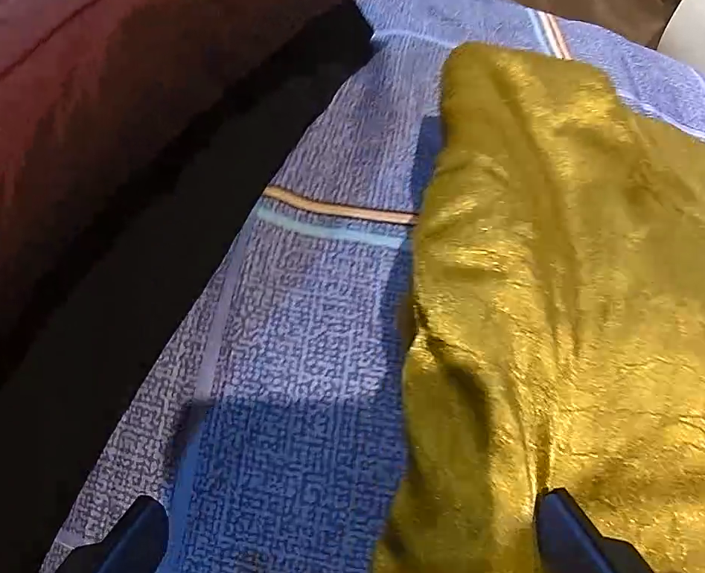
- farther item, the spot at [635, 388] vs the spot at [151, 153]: the spot at [151, 153]
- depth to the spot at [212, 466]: 14.6 centimeters
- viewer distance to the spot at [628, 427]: 9.3 centimeters
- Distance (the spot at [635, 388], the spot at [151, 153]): 15.4 centimeters
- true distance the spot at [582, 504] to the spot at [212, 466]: 12.0 centimeters
